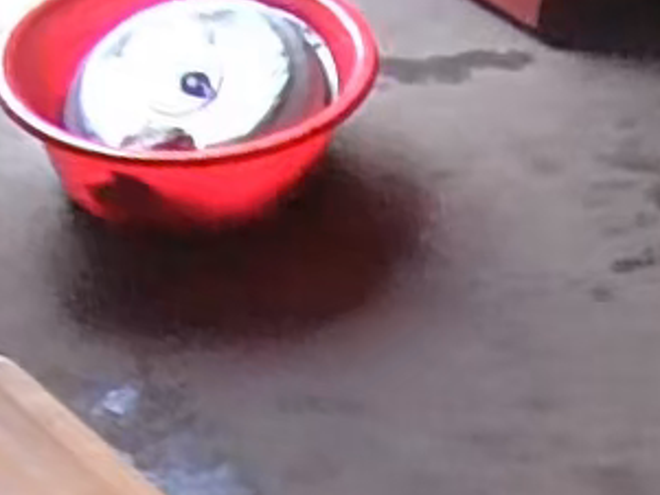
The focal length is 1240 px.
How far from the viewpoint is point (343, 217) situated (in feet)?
5.02

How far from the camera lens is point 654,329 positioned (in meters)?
1.50

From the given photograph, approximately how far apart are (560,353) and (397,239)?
0.831ft

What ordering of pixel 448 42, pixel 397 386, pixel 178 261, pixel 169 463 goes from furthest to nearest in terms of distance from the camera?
pixel 448 42, pixel 178 261, pixel 397 386, pixel 169 463

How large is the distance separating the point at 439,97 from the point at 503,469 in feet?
1.90

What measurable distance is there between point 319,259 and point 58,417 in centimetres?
98.0

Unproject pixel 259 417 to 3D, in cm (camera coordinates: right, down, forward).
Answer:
(-7.5, 18.3, 133.6)

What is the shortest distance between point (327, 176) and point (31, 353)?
1.389 feet

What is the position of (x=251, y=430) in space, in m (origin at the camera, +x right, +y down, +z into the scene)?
(-0.083, 0.194, 1.313)

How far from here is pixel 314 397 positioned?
1373 millimetres

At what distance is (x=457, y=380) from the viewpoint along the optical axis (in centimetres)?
142.9

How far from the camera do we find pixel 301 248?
1.54 metres

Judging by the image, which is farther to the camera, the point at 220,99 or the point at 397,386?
the point at 220,99

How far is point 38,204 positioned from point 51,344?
17.4 cm

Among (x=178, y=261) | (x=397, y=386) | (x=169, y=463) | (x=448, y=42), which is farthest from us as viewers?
(x=448, y=42)

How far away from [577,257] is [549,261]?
0.04 metres

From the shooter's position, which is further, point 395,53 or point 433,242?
point 395,53

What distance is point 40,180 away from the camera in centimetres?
150.3

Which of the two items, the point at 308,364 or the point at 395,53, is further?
the point at 395,53

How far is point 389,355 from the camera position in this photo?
1432 mm

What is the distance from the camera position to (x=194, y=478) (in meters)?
1.25

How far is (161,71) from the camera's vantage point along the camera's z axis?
5.092ft

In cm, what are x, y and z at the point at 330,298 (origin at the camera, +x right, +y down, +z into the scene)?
(0.0, 6.6, 159.2)
